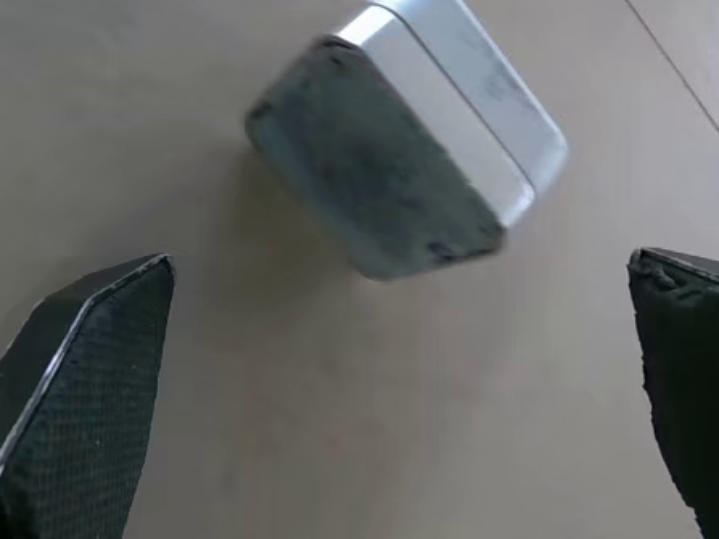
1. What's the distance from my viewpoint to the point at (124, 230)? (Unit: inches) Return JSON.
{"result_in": 4.3}
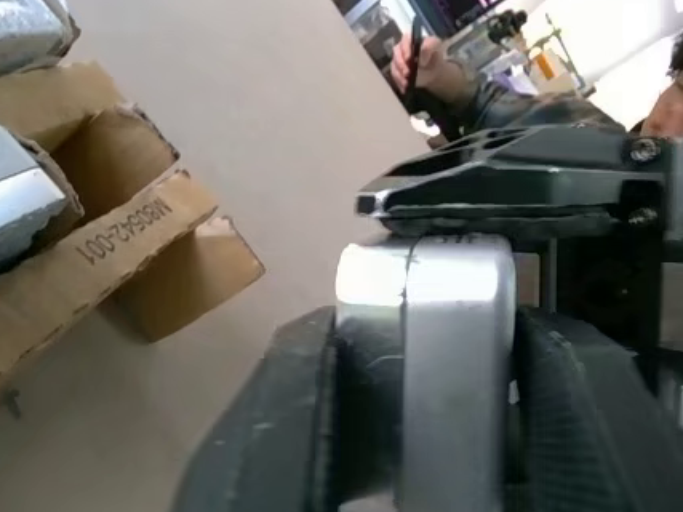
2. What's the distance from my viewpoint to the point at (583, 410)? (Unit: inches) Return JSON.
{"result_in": 2.8}
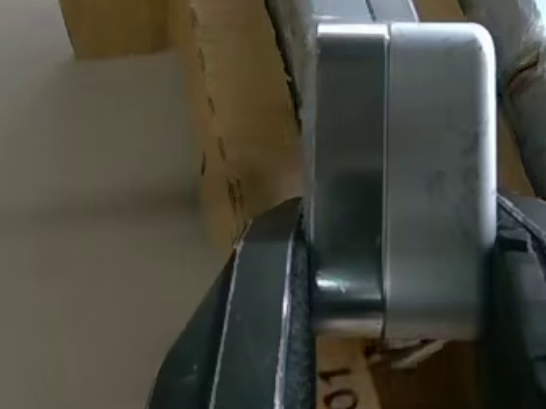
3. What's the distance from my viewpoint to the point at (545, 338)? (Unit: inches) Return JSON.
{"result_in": 2.5}
